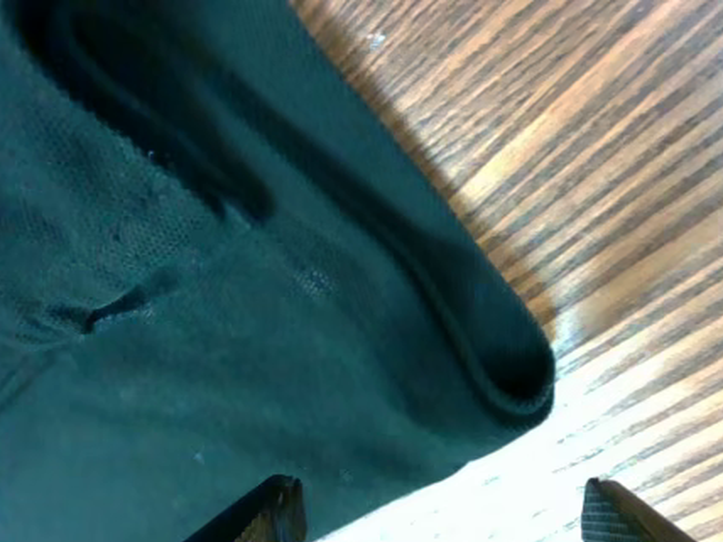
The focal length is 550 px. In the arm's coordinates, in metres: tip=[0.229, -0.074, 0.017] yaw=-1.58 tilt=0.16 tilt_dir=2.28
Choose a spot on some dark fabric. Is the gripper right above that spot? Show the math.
Dark fabric: at (217, 313)
Spot straight below the gripper: (455, 413)
Gap right in the picture ≈ -0.049 m
Gap up in the picture ≈ 0.021 m
Picture right, in the arm's axes = (cos(yaw), sin(yaw)) = (cos(-1.58), sin(-1.58)) = (-0.009, -1.000)
Picture up, in the arm's axes = (-sin(yaw), cos(yaw)) = (1.000, -0.009)
Move = gap right * picture right + gap up * picture up = -0.049 * (-0.009, -1.000) + 0.021 * (1.000, -0.009) = (0.021, 0.049) m
New position = tip + move = (0.229, -0.074) + (0.021, 0.049) = (0.250, -0.025) m
Length of the move = sqrt(0.021^2 + 0.049^2) = 0.053 m
Lined up (within 0.02 m)? 0.053 >= 0.02, so no
